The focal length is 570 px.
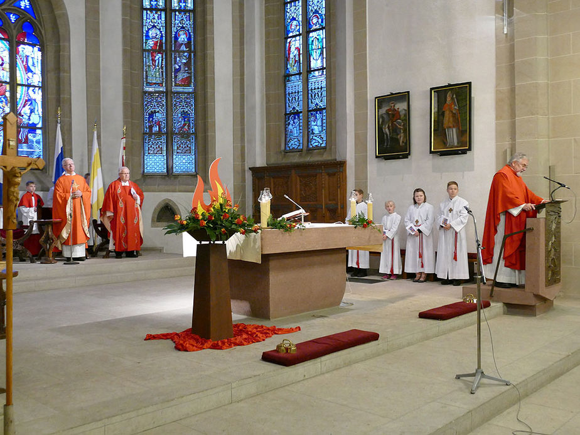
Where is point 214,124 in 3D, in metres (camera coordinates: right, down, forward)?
(-1.86, -2.28, 14.12)

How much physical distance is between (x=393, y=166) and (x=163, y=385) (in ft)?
26.7

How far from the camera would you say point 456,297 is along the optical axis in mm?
8242

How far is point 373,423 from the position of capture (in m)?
3.57

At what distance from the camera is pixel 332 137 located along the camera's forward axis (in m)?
12.7

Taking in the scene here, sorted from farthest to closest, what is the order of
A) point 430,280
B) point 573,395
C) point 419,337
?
1. point 430,280
2. point 419,337
3. point 573,395

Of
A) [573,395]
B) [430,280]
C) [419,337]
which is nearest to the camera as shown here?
[573,395]

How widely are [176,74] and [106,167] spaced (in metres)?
3.01

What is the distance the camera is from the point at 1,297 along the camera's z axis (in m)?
5.27

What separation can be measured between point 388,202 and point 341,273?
384 cm

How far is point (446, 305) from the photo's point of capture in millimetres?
7184

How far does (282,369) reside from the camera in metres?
4.44

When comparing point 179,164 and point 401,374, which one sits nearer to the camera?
point 401,374

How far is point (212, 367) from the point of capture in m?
4.51

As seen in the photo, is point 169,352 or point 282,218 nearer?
point 169,352

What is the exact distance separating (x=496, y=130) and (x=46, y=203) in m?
9.44

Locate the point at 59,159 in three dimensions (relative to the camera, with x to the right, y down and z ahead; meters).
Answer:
(-5.01, -1.25, 12.47)

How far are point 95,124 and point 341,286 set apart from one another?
27.4 feet

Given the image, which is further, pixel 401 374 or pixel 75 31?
pixel 75 31

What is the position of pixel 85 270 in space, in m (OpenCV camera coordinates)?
(-3.56, 0.92, 10.02)

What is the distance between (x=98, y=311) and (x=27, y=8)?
9.40m

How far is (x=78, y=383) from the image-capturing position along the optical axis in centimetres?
410

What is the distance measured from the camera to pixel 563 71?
29.8ft
